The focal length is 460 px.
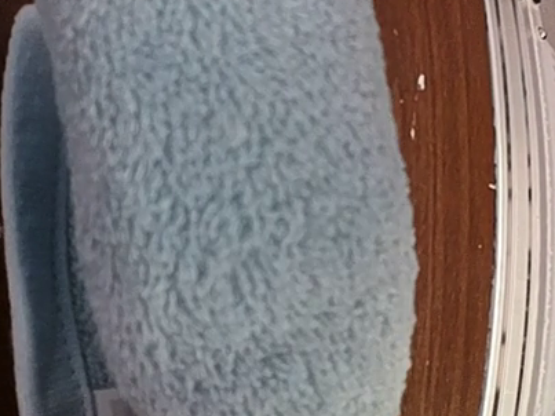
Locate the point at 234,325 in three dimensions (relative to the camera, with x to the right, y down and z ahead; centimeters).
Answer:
(-0.5, 1.4, 5.5)

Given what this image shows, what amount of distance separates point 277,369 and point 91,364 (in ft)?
0.147

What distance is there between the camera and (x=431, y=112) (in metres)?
0.180

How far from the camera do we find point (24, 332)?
0.077 m

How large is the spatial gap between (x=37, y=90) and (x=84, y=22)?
35 millimetres

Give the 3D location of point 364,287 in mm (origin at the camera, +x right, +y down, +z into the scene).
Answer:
(12, 11, 61)

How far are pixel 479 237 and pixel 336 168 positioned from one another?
162 millimetres

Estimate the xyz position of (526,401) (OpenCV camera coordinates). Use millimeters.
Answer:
(140, 111, 222)

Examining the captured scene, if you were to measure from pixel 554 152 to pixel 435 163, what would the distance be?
0.506 feet

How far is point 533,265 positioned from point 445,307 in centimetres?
10.0

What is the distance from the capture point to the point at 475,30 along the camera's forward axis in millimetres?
219

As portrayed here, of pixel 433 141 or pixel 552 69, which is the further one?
pixel 552 69

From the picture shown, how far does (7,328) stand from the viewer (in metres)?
0.081

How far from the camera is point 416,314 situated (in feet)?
0.533

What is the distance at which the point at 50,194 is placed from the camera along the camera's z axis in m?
0.080

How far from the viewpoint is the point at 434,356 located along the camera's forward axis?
0.548 ft

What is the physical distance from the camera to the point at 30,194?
7.8 cm

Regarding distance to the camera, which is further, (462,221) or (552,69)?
(552,69)

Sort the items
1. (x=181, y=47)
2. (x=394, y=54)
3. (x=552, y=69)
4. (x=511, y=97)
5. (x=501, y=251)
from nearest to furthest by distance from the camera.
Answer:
(x=181, y=47) → (x=394, y=54) → (x=501, y=251) → (x=511, y=97) → (x=552, y=69)

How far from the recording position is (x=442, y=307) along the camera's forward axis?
173mm

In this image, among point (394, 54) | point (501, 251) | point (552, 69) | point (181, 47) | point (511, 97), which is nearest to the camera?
point (181, 47)

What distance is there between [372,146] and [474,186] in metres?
0.155

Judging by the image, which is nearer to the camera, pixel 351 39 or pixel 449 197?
pixel 351 39
